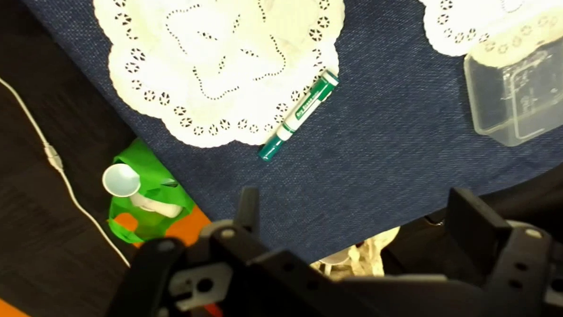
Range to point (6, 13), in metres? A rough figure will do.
0.97 metres.
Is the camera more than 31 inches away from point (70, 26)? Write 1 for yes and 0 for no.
0
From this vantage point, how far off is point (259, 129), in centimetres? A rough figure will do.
42 centimetres.
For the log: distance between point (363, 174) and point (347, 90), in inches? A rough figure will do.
5 inches.
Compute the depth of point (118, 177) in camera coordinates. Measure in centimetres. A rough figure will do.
107 centimetres.
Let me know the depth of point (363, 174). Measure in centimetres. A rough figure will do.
48 centimetres.
